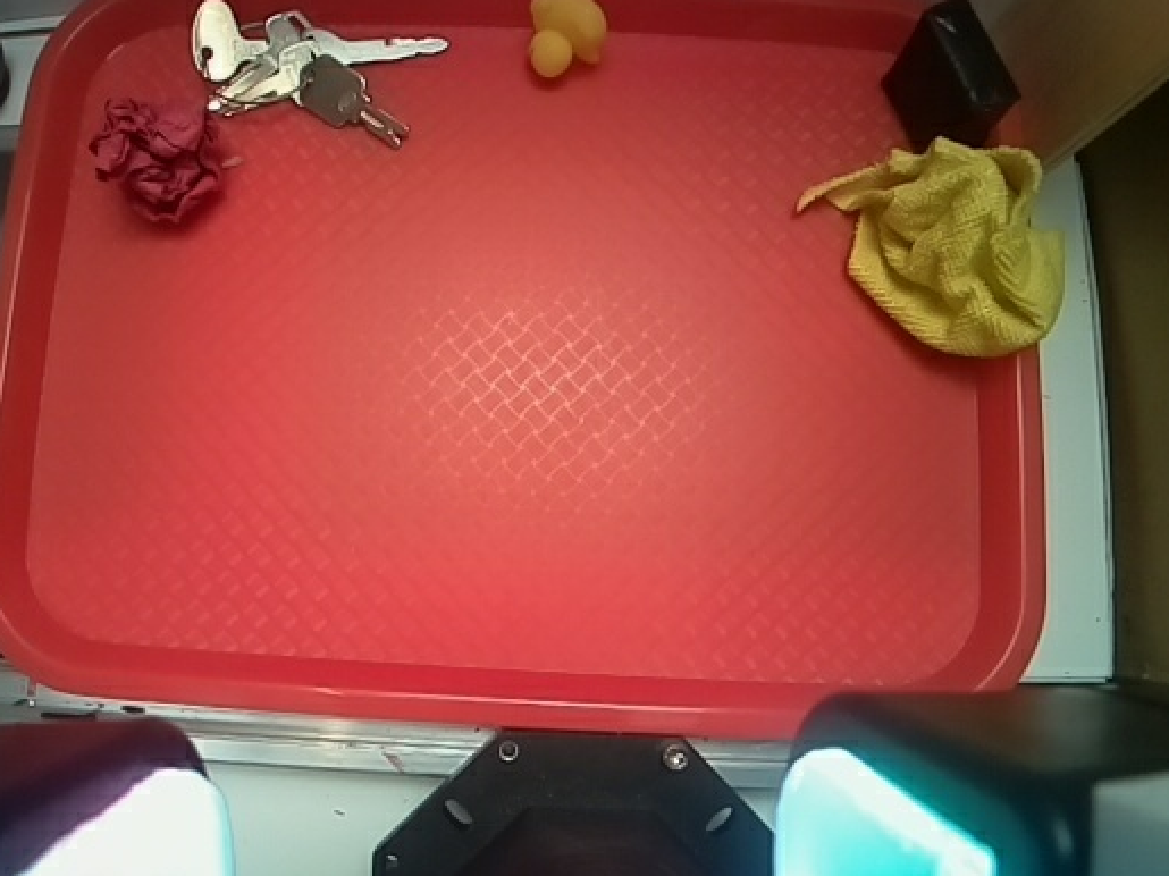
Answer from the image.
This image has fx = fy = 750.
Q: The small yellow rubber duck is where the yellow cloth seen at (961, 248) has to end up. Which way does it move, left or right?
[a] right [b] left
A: b
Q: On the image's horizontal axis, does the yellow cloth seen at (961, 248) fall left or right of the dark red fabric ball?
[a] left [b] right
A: b
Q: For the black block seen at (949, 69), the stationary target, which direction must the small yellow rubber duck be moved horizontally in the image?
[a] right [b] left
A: a
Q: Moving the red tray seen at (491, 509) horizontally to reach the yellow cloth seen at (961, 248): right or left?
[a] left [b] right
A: b
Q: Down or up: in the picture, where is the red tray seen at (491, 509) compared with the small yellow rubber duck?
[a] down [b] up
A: a
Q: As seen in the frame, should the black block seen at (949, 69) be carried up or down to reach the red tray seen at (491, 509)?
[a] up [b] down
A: b
